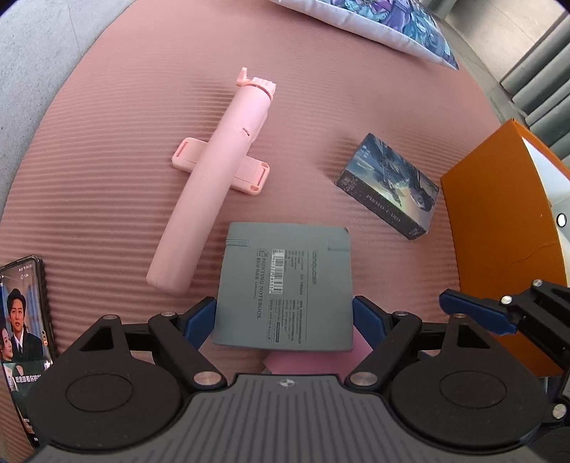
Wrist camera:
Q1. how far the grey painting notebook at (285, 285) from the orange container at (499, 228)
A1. 0.191m

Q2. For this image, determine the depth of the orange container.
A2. 0.175m

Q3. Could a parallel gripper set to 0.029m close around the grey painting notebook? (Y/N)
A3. N

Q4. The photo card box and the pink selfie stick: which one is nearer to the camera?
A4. The pink selfie stick

